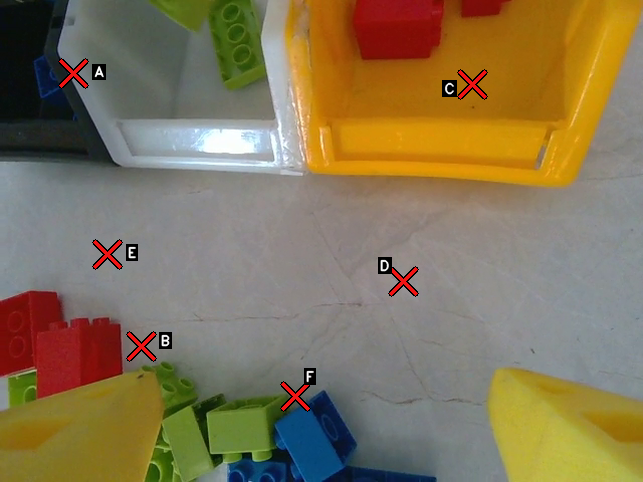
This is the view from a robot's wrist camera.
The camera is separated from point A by 0.199 meters.
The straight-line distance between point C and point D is 0.112 meters.
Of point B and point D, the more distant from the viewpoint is point B.
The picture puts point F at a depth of 0.213 meters.
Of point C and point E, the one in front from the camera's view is point C.
